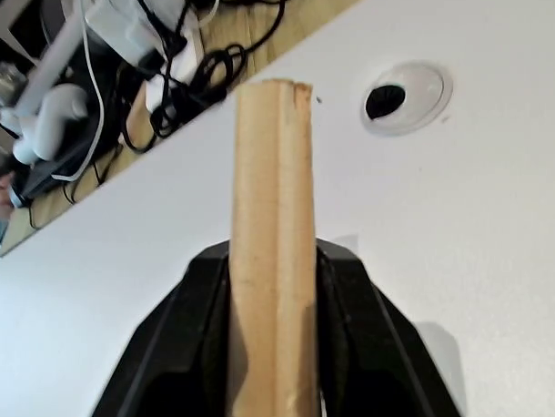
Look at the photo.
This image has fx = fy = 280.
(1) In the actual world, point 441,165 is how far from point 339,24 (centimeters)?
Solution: 18.3 cm
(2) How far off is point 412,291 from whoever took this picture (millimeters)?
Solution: 143 mm
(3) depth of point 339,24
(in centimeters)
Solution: 27.1 cm
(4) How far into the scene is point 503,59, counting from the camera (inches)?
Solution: 6.9 in
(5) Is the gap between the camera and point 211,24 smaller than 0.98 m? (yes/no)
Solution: yes
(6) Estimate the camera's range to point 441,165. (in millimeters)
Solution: 166 mm
